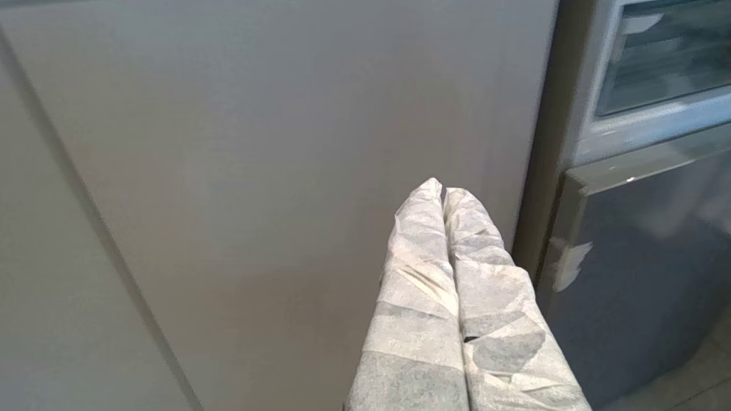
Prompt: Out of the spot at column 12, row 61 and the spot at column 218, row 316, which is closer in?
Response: the spot at column 12, row 61

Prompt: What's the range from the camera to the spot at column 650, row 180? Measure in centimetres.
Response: About 66.3cm from the camera.

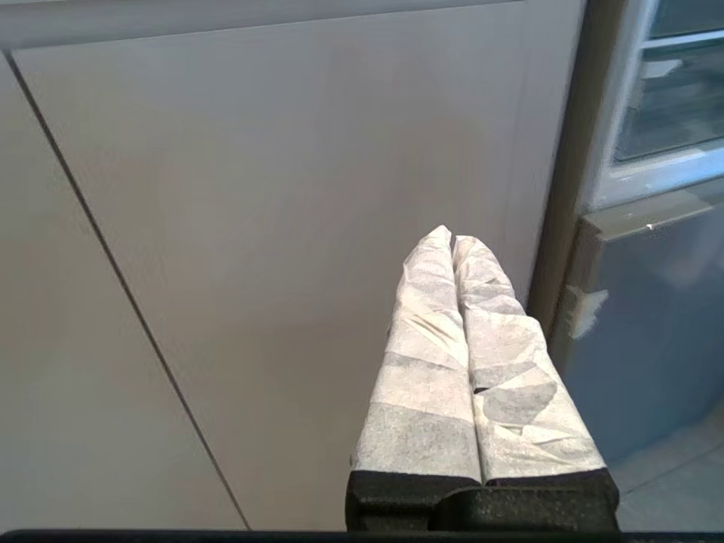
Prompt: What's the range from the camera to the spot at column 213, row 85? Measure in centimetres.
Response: About 44.9cm from the camera.

